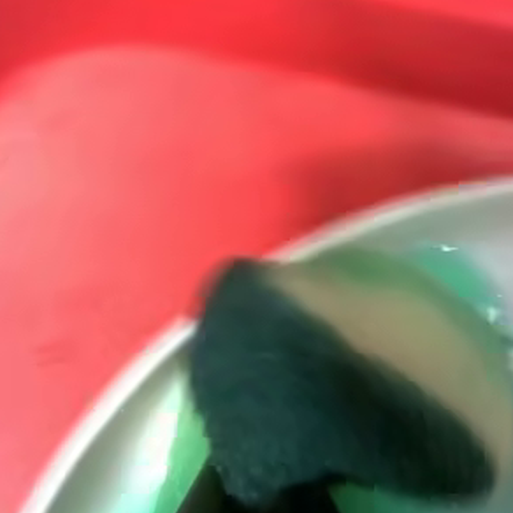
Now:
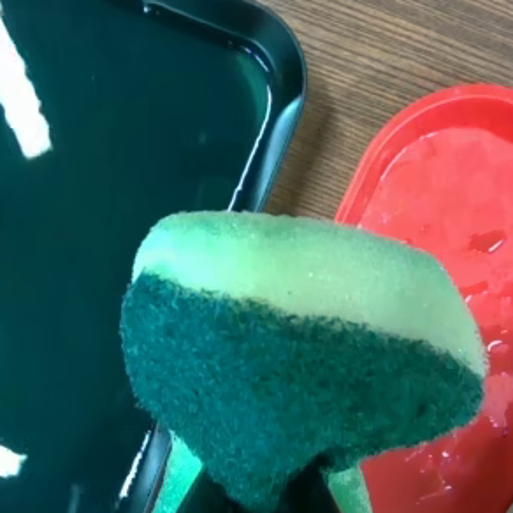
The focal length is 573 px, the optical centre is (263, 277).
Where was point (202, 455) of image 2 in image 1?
moved
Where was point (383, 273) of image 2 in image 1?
moved
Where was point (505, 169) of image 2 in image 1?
[206, 114]
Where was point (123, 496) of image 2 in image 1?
out of view
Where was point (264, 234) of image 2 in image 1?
moved
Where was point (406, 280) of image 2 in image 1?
moved
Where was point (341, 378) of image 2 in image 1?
moved
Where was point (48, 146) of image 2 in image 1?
out of view
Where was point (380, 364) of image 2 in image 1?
moved
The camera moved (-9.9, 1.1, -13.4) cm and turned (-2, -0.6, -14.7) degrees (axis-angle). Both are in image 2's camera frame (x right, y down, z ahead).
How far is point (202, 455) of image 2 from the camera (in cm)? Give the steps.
Same point in image 1: it moved, so can't triangulate
Depth by eye ≈ 7.7 cm
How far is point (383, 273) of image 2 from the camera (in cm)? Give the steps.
Same point in image 1: it moved, so can't triangulate
Depth by eye ≈ 8.2 cm
